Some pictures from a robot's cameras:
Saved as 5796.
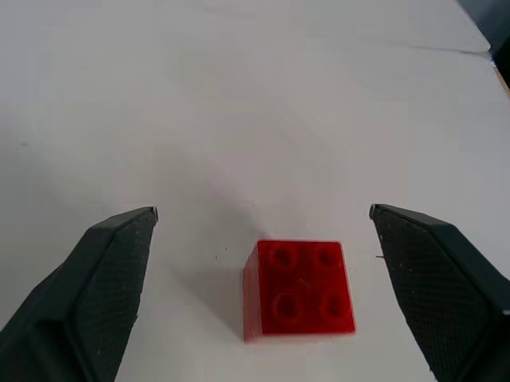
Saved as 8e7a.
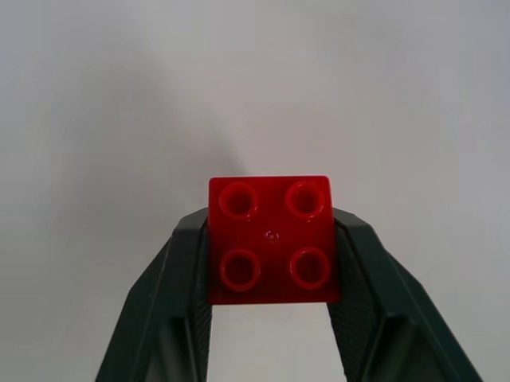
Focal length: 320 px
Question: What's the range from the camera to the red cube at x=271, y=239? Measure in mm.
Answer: 76 mm

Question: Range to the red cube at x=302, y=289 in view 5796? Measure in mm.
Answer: 104 mm

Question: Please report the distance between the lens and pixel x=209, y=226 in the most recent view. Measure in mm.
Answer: 78 mm

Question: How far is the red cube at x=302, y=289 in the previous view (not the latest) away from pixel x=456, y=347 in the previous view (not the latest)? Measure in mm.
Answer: 47 mm

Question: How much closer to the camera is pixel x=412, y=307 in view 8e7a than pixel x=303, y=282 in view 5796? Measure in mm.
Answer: 46 mm

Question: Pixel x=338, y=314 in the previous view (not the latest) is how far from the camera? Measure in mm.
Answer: 102 mm

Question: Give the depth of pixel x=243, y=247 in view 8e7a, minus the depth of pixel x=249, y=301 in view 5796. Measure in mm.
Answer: -39 mm

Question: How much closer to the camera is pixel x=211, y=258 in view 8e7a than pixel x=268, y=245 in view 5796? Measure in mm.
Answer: 35 mm

